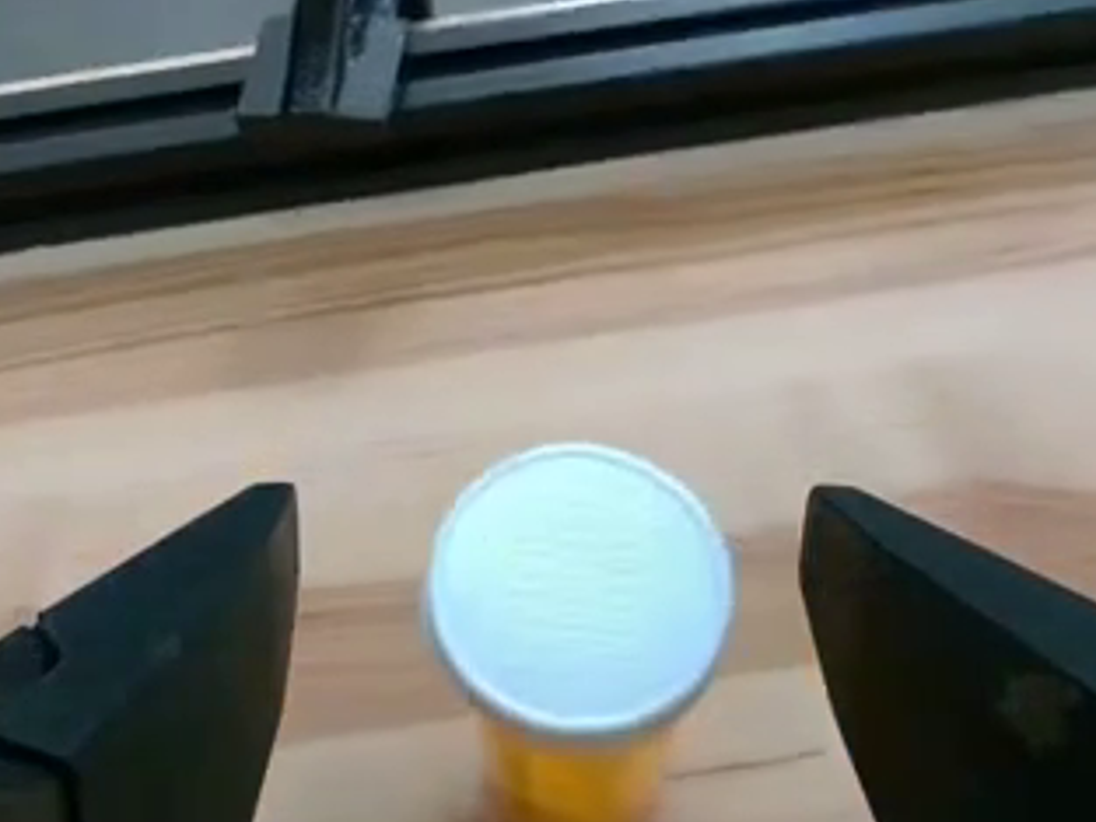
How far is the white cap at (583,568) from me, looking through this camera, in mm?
100
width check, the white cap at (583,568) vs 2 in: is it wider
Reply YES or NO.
NO
